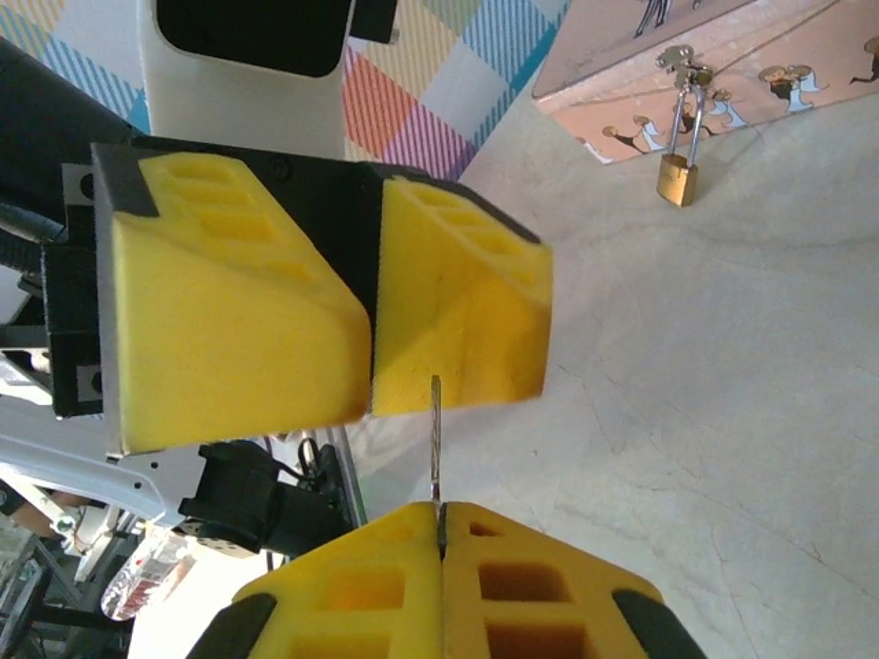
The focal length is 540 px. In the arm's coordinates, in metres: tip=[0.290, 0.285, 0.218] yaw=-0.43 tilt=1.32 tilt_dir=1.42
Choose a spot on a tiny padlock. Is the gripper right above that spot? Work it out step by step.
Tiny padlock: at (679, 172)
Going straight down, the gripper lands at: (441, 534)
Error right in the picture ≈ 0.038 m
Error up in the picture ≈ 0.270 m
Picture right, in the arm's axes = (cos(yaw), sin(yaw)) = (cos(-0.43), sin(-0.43)) = (0.909, -0.417)
Picture up, in the arm's axes = (-sin(yaw), cos(yaw)) = (0.417, 0.909)
Move = error right × picture right + error up × picture up = 0.038 × (0.909, -0.417) + 0.270 × (0.417, 0.909) = (0.147, 0.230) m
Target = tip + move = (0.290, 0.285) + (0.147, 0.230) = (0.437, 0.515) m
Distance to move = √(0.147² + 0.230²) = 0.273 m
Lined up (within 0.02 m)? 0.273 ≥ 0.02, so no
